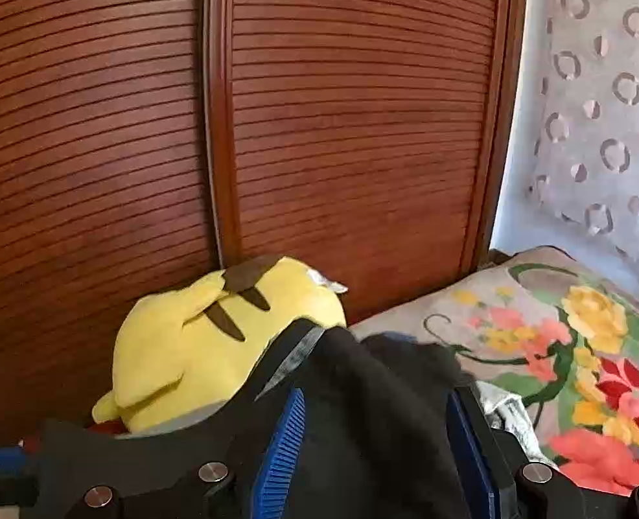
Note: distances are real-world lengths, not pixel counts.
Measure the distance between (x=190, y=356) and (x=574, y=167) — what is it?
180.7 cm

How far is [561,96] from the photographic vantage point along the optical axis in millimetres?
1526

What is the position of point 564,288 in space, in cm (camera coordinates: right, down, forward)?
(64.3, 6.5, 92.1)

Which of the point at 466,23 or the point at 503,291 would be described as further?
the point at 503,291

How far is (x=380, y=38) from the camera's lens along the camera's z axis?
68.8 cm

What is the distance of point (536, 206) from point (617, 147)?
0.547 metres

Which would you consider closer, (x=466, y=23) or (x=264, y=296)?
(x=264, y=296)

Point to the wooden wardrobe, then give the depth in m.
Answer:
[184, 113], 0.608 m

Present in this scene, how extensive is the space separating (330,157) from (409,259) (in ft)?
1.226

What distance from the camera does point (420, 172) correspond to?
892mm

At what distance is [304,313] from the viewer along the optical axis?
0.554 metres

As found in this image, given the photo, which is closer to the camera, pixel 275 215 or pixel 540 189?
pixel 275 215

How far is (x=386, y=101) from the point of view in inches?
30.01

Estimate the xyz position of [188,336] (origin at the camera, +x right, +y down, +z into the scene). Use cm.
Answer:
(-18.2, 10.2, 52.8)

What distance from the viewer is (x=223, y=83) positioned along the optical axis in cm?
58.0

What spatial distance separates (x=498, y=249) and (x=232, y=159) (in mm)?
1778

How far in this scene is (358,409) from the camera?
0.133 meters

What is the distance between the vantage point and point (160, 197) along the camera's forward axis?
2.117ft

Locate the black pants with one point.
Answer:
(372, 489)
